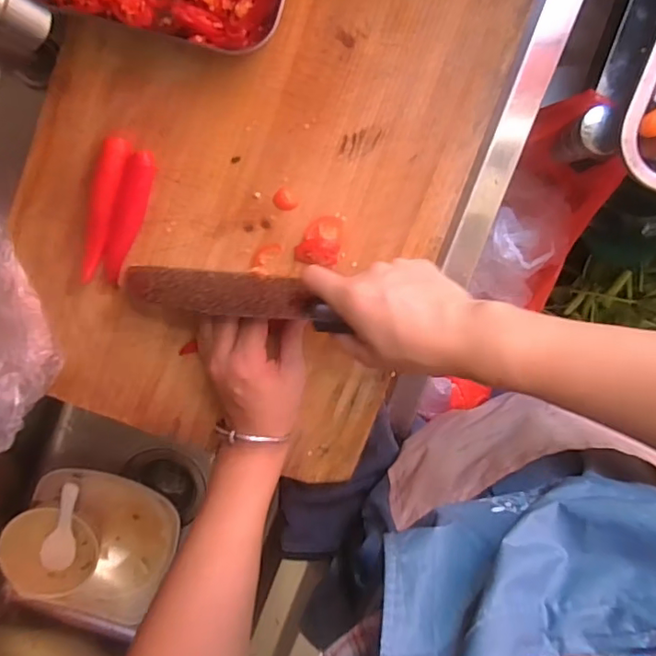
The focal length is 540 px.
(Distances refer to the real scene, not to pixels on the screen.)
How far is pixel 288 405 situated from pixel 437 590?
194mm

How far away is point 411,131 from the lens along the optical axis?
419 mm

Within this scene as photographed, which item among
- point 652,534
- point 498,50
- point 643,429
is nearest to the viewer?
point 652,534

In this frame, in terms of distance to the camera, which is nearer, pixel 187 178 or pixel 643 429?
pixel 643 429

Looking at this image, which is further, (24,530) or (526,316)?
(24,530)

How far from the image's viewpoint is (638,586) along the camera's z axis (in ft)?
0.745

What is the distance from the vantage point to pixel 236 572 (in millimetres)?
390

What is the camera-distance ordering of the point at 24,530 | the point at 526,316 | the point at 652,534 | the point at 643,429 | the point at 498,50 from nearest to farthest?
the point at 652,534, the point at 643,429, the point at 526,316, the point at 498,50, the point at 24,530

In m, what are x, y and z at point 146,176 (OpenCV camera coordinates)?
(-0.140, -0.120, 0.423)

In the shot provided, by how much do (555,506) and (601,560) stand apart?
2.8 cm

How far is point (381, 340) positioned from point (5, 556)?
0.609 m

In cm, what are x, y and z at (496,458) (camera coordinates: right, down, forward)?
(12.1, 9.1, 39.0)

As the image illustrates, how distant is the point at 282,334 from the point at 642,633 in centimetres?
29.3

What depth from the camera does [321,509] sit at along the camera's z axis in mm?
510

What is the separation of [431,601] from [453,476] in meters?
0.158

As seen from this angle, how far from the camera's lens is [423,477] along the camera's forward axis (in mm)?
416

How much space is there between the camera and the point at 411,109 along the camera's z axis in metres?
0.416

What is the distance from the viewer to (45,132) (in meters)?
0.431

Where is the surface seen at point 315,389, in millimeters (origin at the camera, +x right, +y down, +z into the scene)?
(-9, 49, 468)

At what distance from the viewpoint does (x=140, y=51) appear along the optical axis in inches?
16.41

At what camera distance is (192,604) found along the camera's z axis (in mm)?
372

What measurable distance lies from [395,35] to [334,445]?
1.104ft

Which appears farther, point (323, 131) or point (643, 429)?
point (323, 131)
